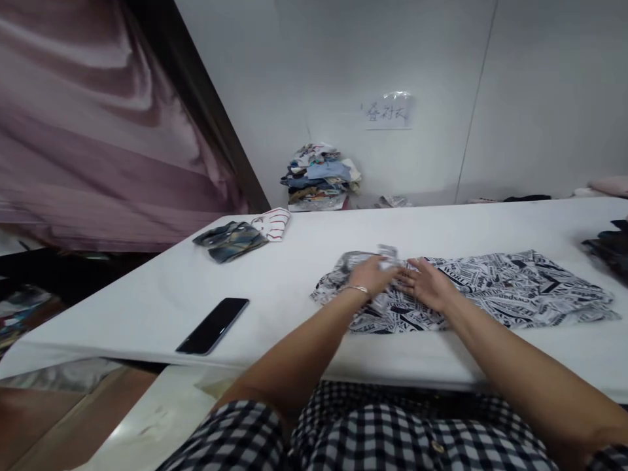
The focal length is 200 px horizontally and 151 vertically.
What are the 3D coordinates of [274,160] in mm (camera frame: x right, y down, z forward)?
(-275, -740, 1609)

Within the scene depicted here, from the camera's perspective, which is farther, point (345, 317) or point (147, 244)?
point (147, 244)

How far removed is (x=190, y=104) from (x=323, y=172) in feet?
4.215

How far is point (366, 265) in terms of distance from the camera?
0.395 meters

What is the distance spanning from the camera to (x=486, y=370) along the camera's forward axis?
24.4 centimetres

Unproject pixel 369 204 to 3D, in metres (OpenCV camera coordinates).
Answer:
(0.471, -0.344, 1.634)

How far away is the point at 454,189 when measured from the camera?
4.436ft

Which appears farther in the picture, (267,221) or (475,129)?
(475,129)

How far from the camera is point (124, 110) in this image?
1280 mm

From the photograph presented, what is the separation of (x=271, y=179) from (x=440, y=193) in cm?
134.0

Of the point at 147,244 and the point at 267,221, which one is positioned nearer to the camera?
the point at 267,221

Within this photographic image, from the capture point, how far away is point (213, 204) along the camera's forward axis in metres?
1.686

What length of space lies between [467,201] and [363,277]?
157.1 centimetres

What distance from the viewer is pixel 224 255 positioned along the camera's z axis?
79.7 cm

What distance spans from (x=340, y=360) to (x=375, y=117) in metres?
1.548

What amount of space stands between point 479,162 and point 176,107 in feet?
6.940

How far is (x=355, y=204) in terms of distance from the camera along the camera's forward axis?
65.65 inches

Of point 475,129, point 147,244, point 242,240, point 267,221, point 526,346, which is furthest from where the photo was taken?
point 147,244

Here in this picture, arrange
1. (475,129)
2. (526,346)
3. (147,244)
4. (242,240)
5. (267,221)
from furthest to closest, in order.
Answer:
1. (147,244)
2. (475,129)
3. (267,221)
4. (242,240)
5. (526,346)

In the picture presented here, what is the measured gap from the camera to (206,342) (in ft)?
1.581

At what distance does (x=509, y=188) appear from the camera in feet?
4.179

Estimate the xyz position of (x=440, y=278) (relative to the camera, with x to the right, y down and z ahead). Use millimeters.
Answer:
(235, 106, 340)

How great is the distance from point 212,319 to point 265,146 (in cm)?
151.1
